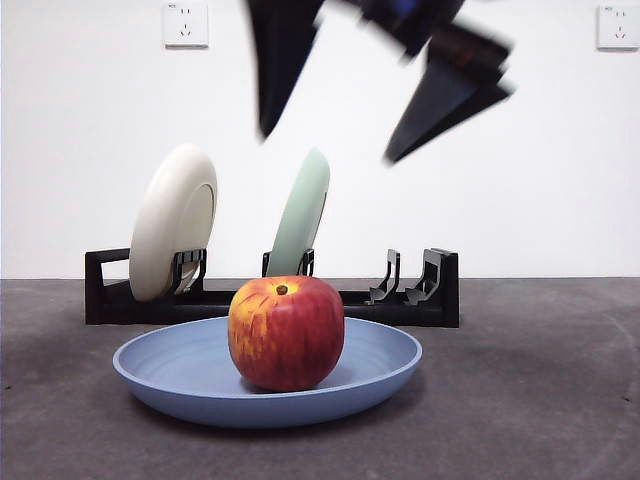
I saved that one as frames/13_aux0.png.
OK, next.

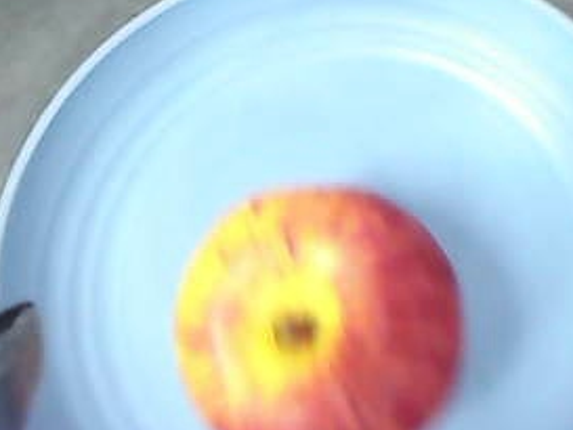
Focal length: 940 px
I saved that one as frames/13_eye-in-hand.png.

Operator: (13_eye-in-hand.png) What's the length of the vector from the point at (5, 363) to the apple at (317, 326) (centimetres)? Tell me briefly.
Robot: Best guess: 10.7 centimetres.
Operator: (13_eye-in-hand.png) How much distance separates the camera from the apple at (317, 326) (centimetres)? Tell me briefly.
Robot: Roughly 21.7 centimetres.
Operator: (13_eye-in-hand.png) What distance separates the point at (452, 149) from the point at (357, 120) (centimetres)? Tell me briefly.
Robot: About 3.2 centimetres, straight-line.
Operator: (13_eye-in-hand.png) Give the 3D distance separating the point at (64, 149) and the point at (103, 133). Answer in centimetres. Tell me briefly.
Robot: Just about 1.3 centimetres.
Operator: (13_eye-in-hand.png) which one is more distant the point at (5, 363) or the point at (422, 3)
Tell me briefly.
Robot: The point at (422, 3) is deeper.
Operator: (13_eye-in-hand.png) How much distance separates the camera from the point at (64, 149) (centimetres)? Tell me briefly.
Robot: The camera is 29.1 centimetres from the point at (64, 149).
